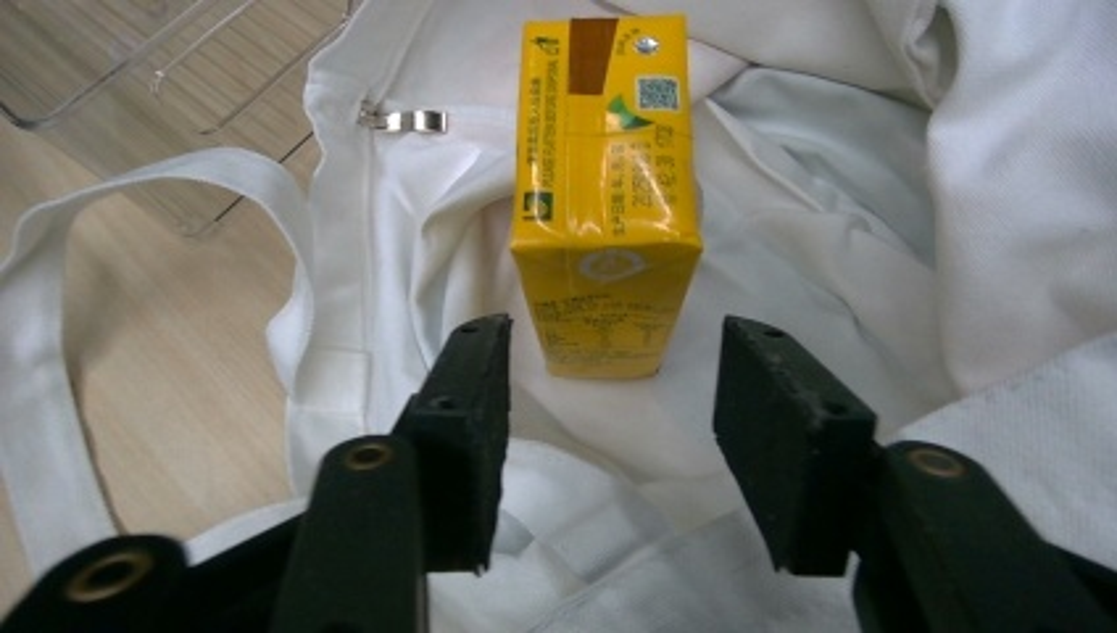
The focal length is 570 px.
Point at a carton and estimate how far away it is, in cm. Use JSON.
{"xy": [607, 172], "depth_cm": 12.2}
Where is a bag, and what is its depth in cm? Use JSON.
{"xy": [846, 199], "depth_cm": 22.8}
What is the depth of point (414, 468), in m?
0.065
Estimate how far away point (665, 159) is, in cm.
12.2
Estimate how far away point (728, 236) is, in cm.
22.5
